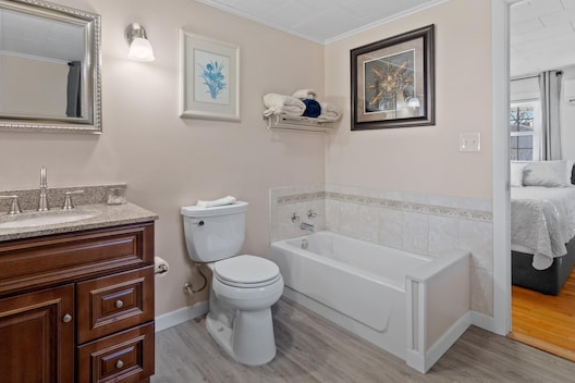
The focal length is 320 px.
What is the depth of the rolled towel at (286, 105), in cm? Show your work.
Opposite edges: (263, 105), (304, 104)
Physical size ≈ 32.9 cm
Size in the image = sqrt((304 - 263)^2 + (105 - 104)^2) = 41 px
Distance = focal length * physical size / size in the image = 320 * 32.9 / 41 = 256.8 cm
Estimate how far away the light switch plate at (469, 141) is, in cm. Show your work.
Opposite edges: (459, 142), (480, 142)
Physical size ≈ 14.8 cm
Size in the image = 480 - 459 = 21 px
Distance = focal length * physical size / size in the image = 320 * 14.8 / 21 = 225.5 cm
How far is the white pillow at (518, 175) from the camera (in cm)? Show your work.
Opposite edges: (518, 161), (518, 186)
Physical size ≈ 32.9 cm
Size in the image = 186 - 161 = 25 px
Distance = focal length * physical size / size in the image = 320 * 32.9 / 25 = 421.1 cm
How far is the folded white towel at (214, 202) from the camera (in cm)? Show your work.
Opposite edges: (196, 205), (236, 198)
Physical size ≈ 28.5 cm
Size in the image = sqrt((236 - 196)^2 + (205 - 198)^2) = 41 px
Distance = focal length * physical size / size in the image = 320 * 28.5 / 41 = 222.4 cm
